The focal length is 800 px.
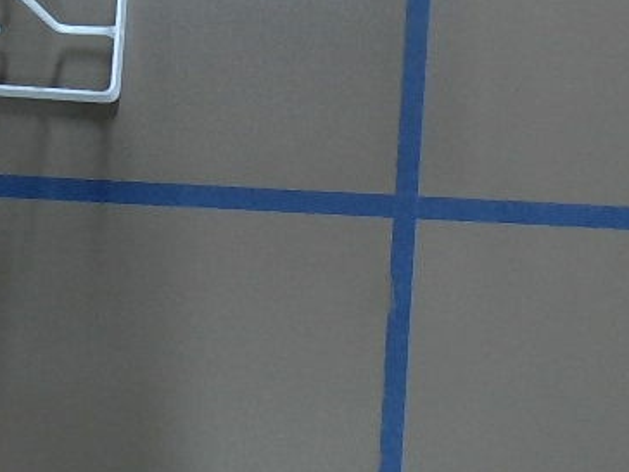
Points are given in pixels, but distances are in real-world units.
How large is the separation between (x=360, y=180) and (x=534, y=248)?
8.0 cm

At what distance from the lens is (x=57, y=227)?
0.34 meters

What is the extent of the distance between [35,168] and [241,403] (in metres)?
0.14

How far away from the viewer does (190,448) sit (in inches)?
13.30

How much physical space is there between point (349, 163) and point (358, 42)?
5.2cm

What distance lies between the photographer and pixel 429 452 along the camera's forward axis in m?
0.35

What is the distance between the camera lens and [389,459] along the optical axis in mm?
346

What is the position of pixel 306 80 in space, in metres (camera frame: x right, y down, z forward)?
(-0.004, -0.067, 0.348)

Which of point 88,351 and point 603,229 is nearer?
point 88,351

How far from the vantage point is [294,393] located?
343 mm

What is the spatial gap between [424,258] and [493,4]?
113 mm

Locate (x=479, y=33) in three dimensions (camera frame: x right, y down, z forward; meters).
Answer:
(0.070, -0.086, 0.355)

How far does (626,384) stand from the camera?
0.35m

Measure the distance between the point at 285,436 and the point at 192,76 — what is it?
0.525ft

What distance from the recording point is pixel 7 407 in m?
0.33

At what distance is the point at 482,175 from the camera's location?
353mm

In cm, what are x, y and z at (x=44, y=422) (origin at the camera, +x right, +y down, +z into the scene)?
(-11.6, 8.1, 33.2)

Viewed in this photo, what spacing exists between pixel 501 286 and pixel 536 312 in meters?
0.02

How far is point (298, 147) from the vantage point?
347 millimetres

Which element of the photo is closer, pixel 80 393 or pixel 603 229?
pixel 80 393
